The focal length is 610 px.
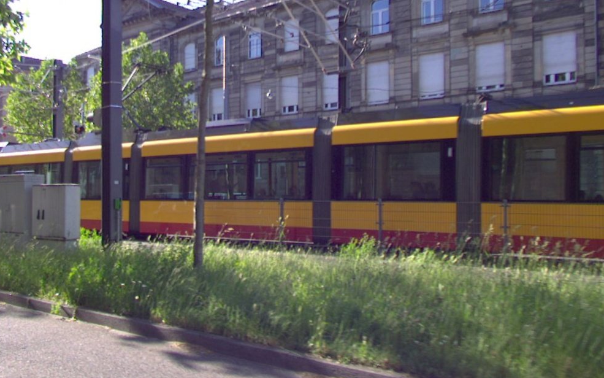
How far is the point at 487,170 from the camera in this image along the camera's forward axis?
1297cm

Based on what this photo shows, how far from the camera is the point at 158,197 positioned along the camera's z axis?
17.7 metres

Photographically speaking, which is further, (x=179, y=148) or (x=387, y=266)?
(x=179, y=148)

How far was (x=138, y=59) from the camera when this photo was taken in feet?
134

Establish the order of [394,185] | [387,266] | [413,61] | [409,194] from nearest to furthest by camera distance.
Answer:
[387,266] < [409,194] < [394,185] < [413,61]

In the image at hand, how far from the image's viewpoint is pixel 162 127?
17.9 metres

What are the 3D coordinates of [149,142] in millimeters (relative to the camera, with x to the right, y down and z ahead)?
(-4641, -1381, 18073)

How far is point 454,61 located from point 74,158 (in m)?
25.0

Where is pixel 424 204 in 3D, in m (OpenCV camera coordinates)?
(2.55, 0.30, 13.50)

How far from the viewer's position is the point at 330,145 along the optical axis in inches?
682

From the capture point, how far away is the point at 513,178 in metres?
12.6

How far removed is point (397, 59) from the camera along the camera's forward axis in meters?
39.7

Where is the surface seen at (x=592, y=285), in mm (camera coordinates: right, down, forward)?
(2737, 888, 6305)

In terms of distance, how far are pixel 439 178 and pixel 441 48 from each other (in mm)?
26513

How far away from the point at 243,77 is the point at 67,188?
36269 millimetres

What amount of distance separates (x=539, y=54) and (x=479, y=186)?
984 inches

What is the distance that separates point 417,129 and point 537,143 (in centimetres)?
236

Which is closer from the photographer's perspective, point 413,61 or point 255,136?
point 255,136

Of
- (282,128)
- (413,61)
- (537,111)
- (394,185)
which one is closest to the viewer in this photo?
(537,111)

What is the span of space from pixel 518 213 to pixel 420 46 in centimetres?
2810

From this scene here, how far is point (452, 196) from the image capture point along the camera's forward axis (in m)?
13.2

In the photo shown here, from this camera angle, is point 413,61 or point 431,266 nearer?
point 431,266

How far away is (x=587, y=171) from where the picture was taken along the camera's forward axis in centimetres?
1207
